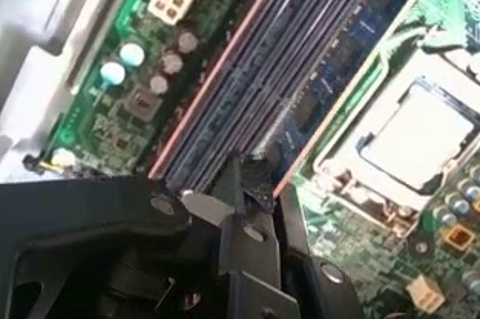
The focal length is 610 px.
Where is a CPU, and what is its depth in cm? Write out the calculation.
Position in the image: (419, 134)
Edges: (392, 175), (451, 97)
Apparent size = sqrt((451 - 392)^2 + (175 - 97)^2) = 98 px
Physical size ≈ 3.6 cm
Distance = focal length * physical size / apparent size = 610 * 3.6 / 98 = 22.4 cm
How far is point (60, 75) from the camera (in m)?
0.228
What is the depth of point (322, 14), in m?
0.207
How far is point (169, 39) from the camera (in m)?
0.211
